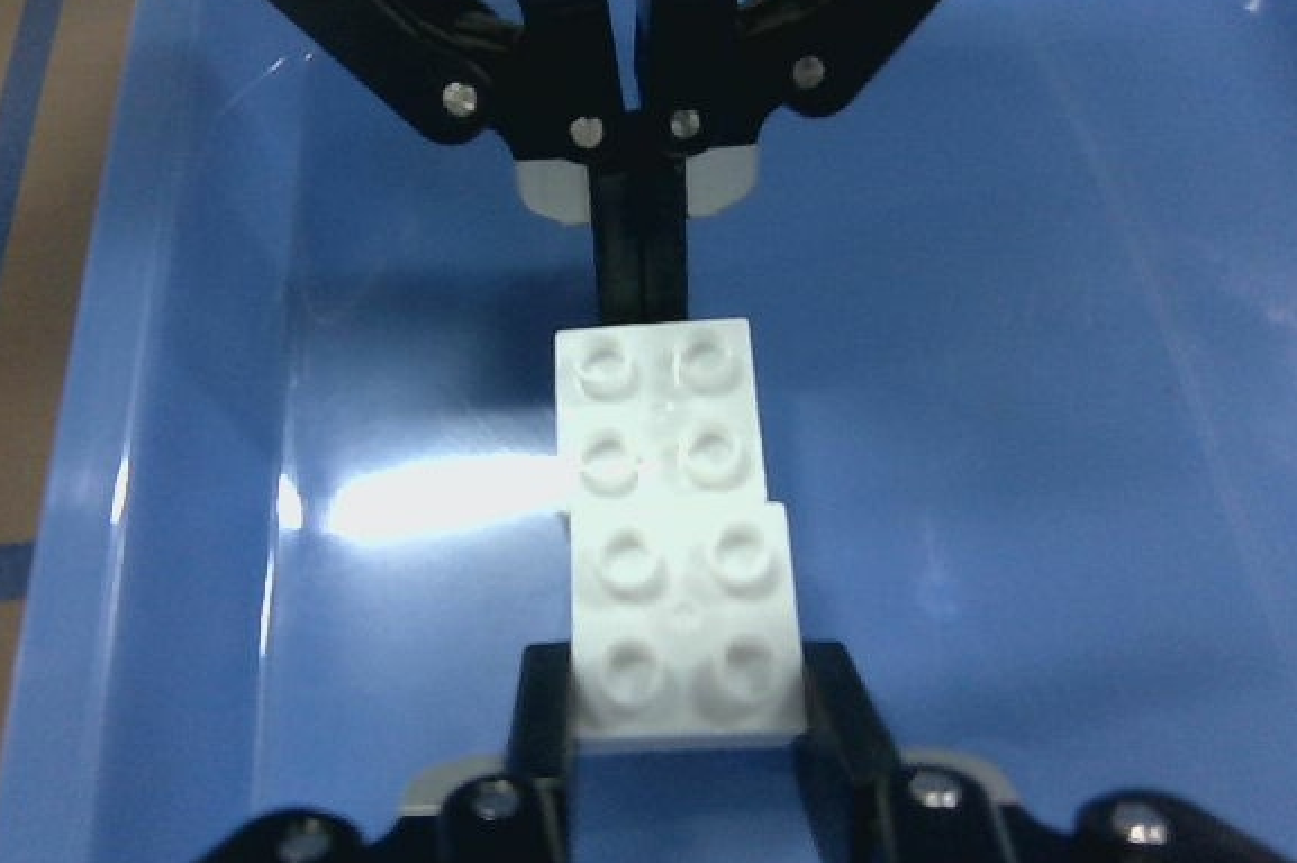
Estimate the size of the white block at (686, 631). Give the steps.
Real size ≈ 3.2 cm
Endpoints: (681, 509), (691, 747)
Size in pixels = √((691 − 681)² + (747 − 509)²) = 238 px
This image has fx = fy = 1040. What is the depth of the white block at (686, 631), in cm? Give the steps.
Distance from the camera = focal length × real size / size in pixels = 1040 × 3.2 / 238 = 14.0 cm
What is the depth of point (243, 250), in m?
0.198
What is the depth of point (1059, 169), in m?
0.201
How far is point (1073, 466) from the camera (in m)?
0.172
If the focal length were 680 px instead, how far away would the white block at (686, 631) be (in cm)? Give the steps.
Distance from the camera = focal length × real size / size in pixels = 680 × 3.2 / 238 = 9.1 cm
